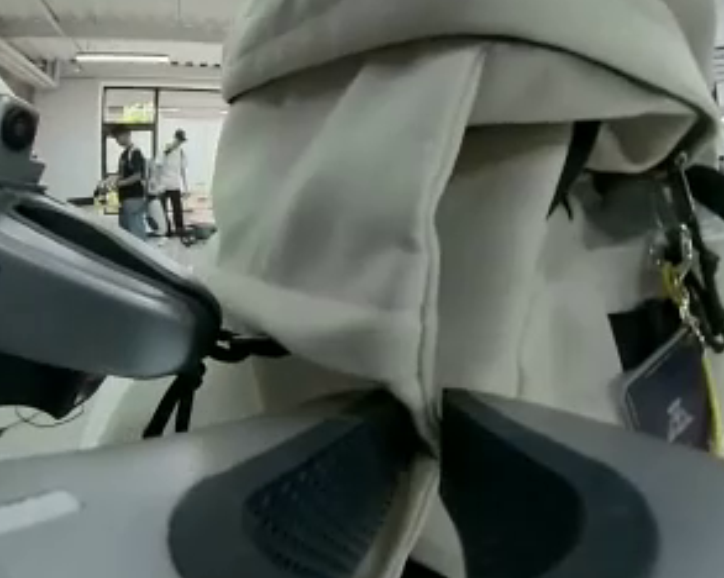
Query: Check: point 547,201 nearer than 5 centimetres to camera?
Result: Nope.
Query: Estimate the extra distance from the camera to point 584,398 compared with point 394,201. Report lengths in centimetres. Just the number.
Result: 4.3
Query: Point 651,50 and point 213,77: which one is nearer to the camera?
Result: point 651,50
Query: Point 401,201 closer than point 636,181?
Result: Yep.
